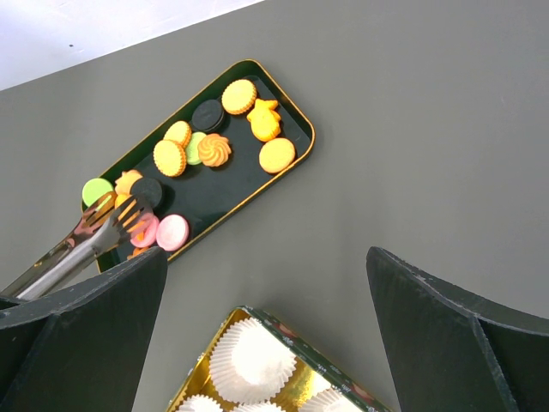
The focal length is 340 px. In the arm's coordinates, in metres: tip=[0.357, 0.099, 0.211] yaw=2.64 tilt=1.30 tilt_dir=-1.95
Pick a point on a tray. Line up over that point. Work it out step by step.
Tray: pixel (204, 195)
Where the gripper would land: (346, 305)
Offset right in the picture ≈ -0.162 m
Offset up in the picture ≈ 0.138 m
Picture right, in the arm's axes = (cos(yaw), sin(yaw)) = (cos(2.64), sin(2.64)) = (-0.877, 0.481)
Picture up, in the arm's axes = (-sin(yaw), cos(yaw)) = (-0.481, -0.877)
Move = offset right × picture right + offset up × picture up = -0.162 × (-0.877, 0.481) + 0.138 × (-0.481, -0.877) = (0.076, -0.199) m
Target = tip + move = (0.357, 0.099) + (0.076, -0.199) = (0.433, -0.100) m
Distance to move = √(0.076² + (-0.199)²) = 0.213 m
Already lined up (within 0.02 m)? 0.213 ≥ 0.02, so no
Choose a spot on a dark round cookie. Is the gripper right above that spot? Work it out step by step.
Dark round cookie: pixel (208, 116)
Where the gripper would land: (346, 305)
Offset right in the picture ≈ -0.155 m
Offset up in the picture ≈ 0.243 m
Picture right, in the arm's axes = (cos(yaw), sin(yaw)) = (cos(2.64), sin(2.64)) = (-0.877, 0.481)
Picture up, in the arm's axes = (-sin(yaw), cos(yaw)) = (-0.481, -0.877)
Move = offset right × picture right + offset up × picture up = -0.155 × (-0.877, 0.481) + 0.243 × (-0.481, -0.877) = (0.019, -0.288) m
Target = tip + move = (0.357, 0.099) + (0.019, -0.288) = (0.376, -0.189) m
Distance to move = √(0.019² + (-0.288)²) = 0.289 m
Lined up (within 0.02 m)? 0.289 ≥ 0.02, so no
